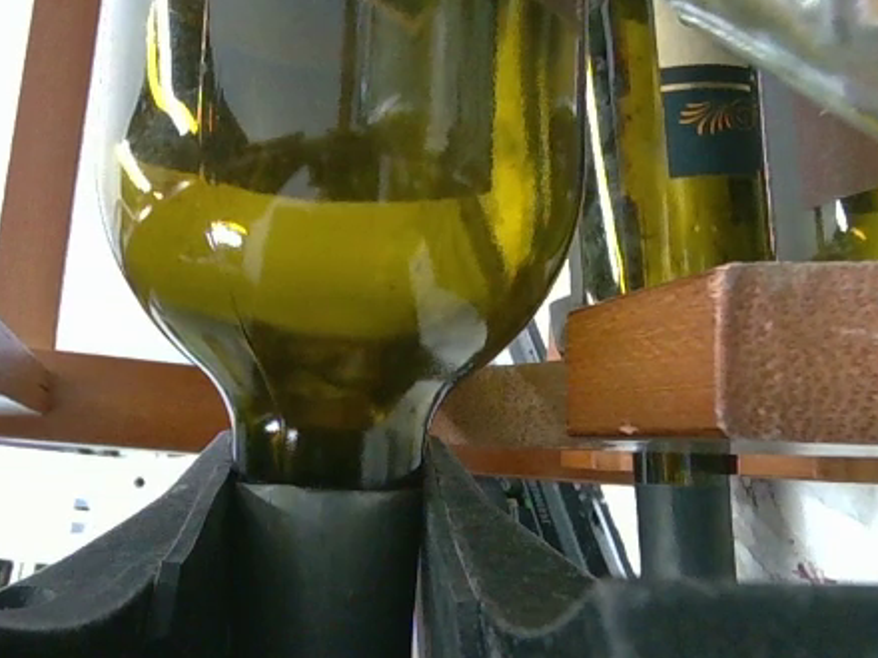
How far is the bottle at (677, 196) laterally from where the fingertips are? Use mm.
It comes to 103 millimetres right.
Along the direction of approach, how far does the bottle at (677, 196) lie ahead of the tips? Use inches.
Roughly 4.4 inches ahead of the tips.
